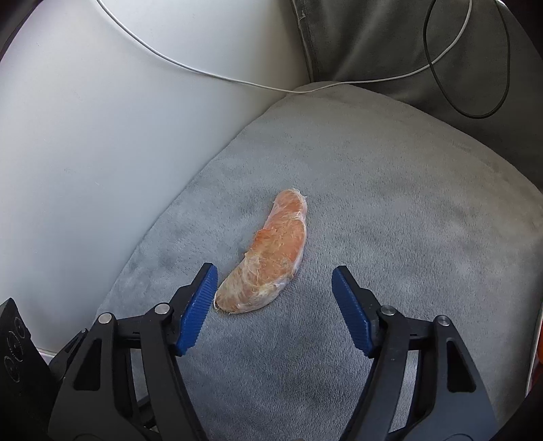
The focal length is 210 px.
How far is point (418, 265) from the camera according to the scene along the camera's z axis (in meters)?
0.119

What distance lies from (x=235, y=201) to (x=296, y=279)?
0.089 meters

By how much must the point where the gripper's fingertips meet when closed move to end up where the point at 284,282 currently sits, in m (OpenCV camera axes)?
(0.007, 0.008, 0.001)

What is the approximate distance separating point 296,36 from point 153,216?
309mm

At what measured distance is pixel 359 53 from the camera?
0.193 m

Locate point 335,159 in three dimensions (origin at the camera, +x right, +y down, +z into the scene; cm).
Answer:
(5.7, -5.0, 18.1)

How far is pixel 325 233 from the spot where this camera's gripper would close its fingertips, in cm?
4.9

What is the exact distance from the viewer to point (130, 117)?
14.0 cm

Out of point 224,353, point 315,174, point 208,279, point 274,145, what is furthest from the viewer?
point 274,145

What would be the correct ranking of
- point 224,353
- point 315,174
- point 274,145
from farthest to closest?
point 274,145
point 315,174
point 224,353

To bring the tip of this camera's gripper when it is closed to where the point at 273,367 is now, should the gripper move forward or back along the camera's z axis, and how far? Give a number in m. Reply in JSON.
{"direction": "back", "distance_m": 0.020}

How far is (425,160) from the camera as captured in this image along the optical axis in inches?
6.05

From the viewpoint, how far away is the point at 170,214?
0.659 feet

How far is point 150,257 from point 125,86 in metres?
0.165

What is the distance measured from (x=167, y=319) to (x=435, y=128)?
0.917 feet

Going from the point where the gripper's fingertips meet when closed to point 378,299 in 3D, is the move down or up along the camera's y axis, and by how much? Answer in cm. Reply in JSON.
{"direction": "down", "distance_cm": 2.0}

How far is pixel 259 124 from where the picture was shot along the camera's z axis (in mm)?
236

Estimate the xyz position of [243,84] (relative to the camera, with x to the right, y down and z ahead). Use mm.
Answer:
(-35, -155, 213)

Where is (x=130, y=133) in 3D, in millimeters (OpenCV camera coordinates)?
(-130, -74, 148)

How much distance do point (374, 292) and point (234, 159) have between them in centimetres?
18.0

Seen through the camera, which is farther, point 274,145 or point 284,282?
point 274,145

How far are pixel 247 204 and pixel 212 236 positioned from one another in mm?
42

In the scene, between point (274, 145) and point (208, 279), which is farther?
point (274, 145)

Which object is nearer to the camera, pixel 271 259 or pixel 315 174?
pixel 271 259

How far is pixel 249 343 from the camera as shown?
12.2 centimetres

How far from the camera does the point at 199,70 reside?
0.539 ft

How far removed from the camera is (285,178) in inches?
7.27
